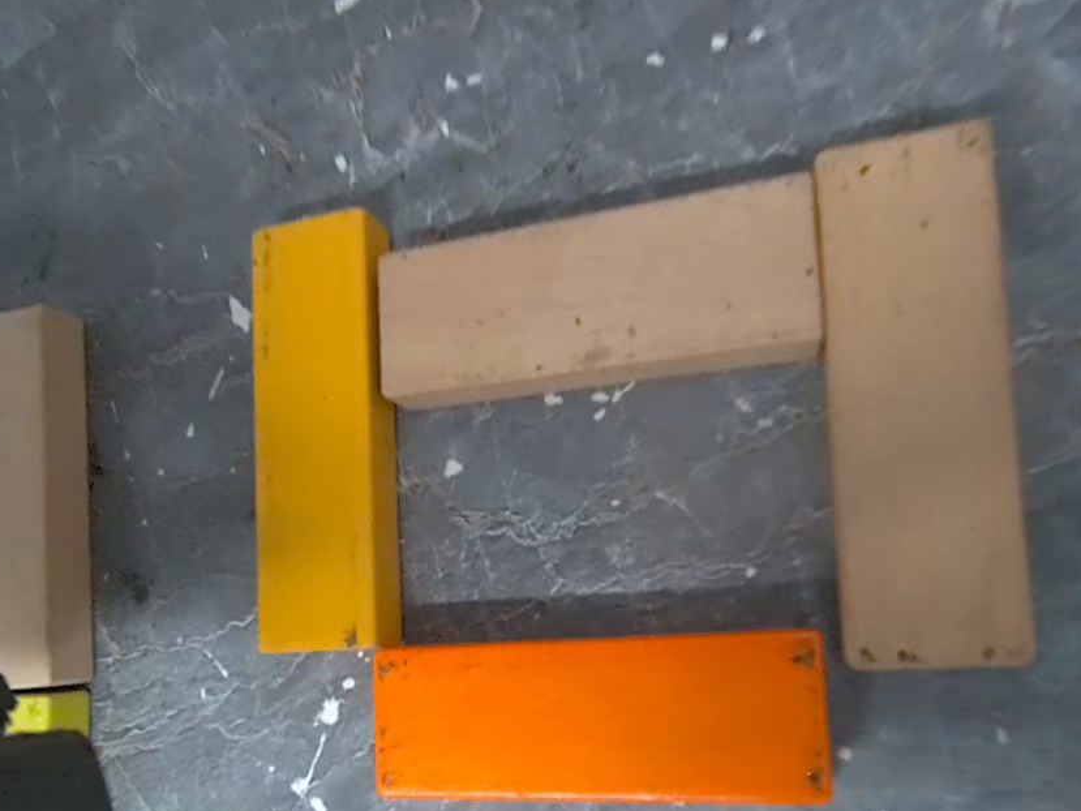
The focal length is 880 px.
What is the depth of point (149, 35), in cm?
23.7
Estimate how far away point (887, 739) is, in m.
0.166
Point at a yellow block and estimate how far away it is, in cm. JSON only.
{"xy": [316, 262], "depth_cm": 19.6}
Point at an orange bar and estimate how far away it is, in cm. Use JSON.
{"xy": [655, 719], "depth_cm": 16.7}
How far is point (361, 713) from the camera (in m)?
0.201
